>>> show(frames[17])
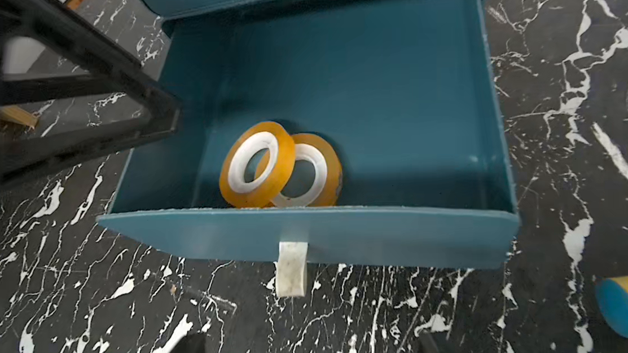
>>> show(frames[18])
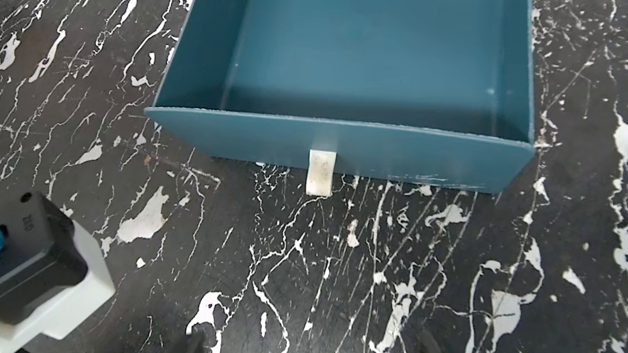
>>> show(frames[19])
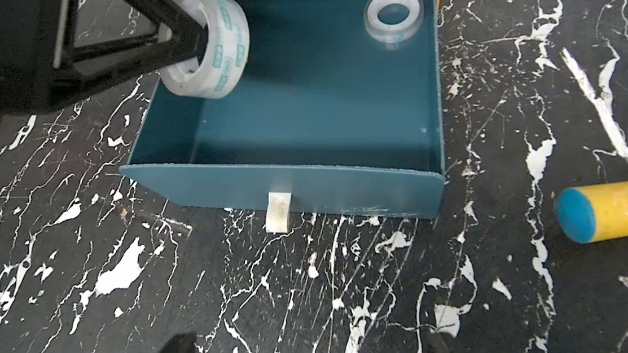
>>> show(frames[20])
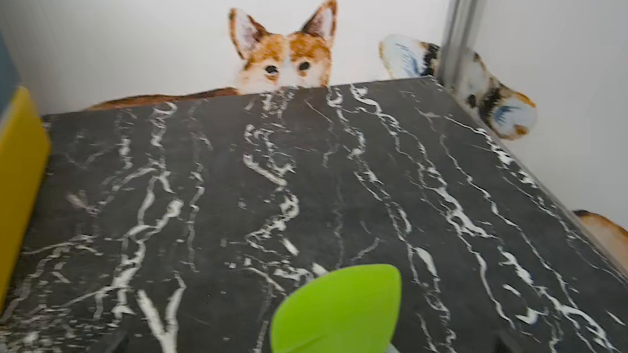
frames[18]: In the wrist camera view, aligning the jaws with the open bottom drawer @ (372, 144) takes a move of 1 inch to the right and 0 inches up.
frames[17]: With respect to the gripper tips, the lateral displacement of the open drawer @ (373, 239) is 1 inch to the right.
